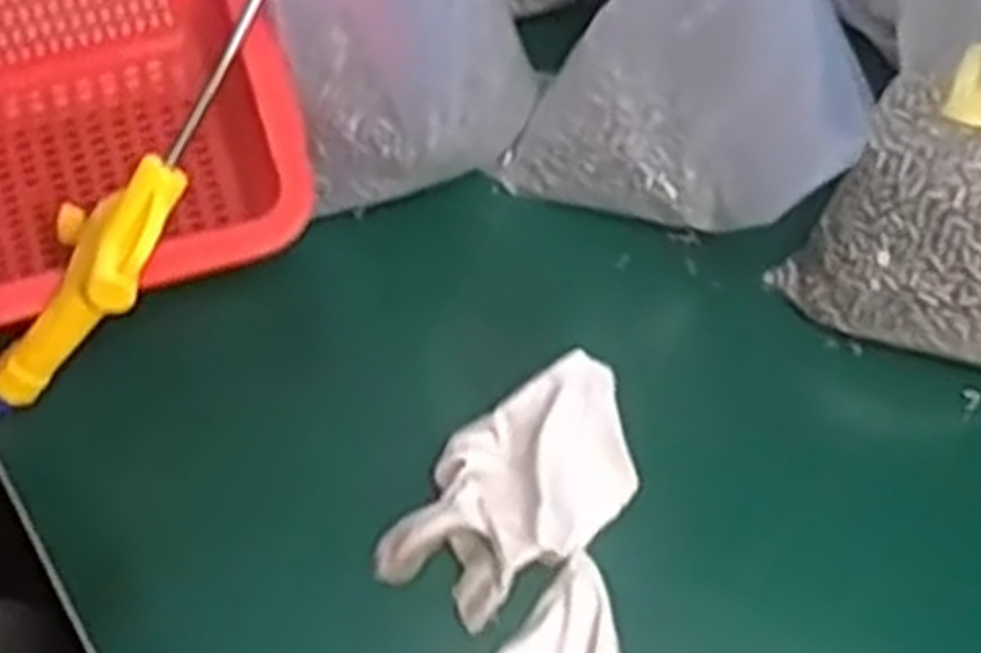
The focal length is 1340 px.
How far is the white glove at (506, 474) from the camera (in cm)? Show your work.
Opposite edges: (375, 577), (617, 387)
Actual span ≈ 13.9 cm
Span in pixels = √((617 - 375)² + (577 - 387)²) = 308 px
Distance = focal length · actual span / span in pixels = 1340 · 13.9 / 308 = 60.5 cm
